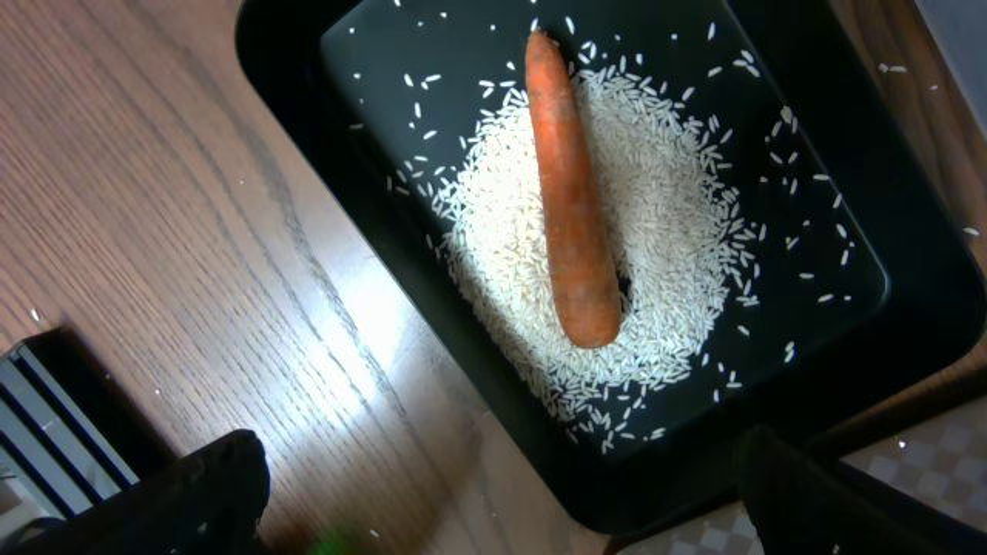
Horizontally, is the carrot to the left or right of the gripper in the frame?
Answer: right
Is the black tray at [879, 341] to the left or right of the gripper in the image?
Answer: right
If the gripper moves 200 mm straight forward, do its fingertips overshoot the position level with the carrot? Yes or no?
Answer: yes
